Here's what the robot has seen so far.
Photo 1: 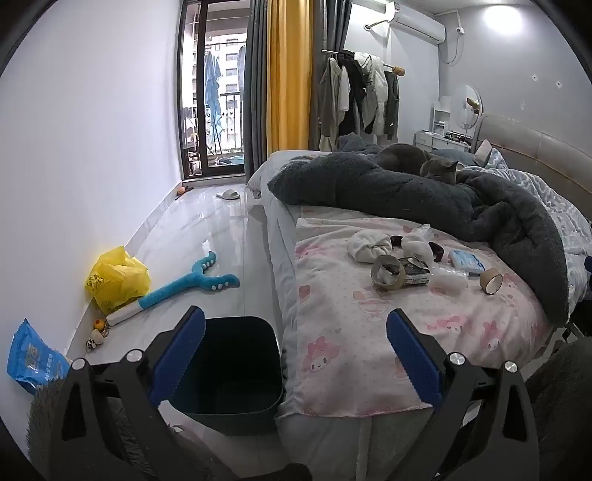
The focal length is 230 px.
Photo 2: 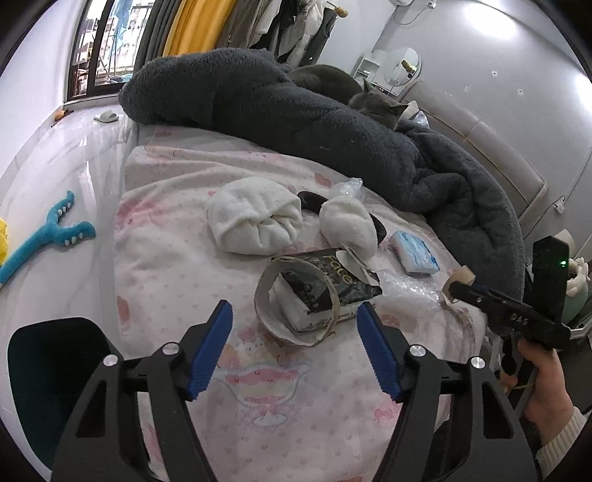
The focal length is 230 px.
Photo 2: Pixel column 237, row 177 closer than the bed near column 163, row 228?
no
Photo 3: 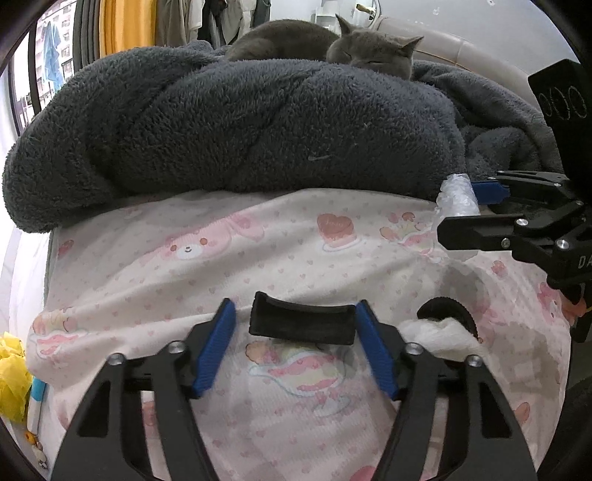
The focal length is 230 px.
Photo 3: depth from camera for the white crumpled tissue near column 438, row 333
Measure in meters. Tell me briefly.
Roughly 0.08 m from the viewpoint.
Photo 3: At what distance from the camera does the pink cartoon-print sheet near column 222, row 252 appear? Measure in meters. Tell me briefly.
0.13 m.
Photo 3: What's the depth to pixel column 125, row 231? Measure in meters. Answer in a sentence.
I'd estimate 0.14 m.
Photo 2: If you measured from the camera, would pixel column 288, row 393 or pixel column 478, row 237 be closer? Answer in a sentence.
The closer one is pixel column 288, row 393.
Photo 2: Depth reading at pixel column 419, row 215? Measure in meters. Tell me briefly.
Approximately 0.41 m.
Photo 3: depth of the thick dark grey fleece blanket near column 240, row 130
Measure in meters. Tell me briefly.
Around 0.15 m.
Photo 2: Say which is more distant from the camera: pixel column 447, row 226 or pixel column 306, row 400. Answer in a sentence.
Pixel column 447, row 226 is the farther one.
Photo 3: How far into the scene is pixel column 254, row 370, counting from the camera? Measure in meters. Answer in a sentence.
The depth is 0.09 m.
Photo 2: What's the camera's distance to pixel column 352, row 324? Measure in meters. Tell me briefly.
About 0.16 m.
